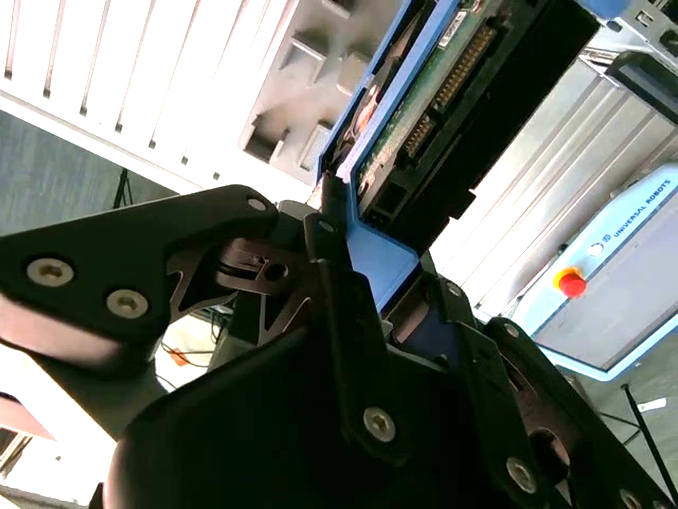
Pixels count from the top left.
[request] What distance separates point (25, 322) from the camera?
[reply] 0.06 metres
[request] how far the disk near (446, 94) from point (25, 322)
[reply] 0.11 metres
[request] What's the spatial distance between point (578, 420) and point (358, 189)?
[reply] 0.09 metres
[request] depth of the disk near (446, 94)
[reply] 0.12 metres
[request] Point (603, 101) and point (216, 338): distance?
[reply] 1.27 metres
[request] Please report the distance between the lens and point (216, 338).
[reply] 1.41 metres
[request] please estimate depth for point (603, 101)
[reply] 0.45 metres
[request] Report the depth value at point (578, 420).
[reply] 0.10 metres
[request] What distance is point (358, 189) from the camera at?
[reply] 0.15 metres
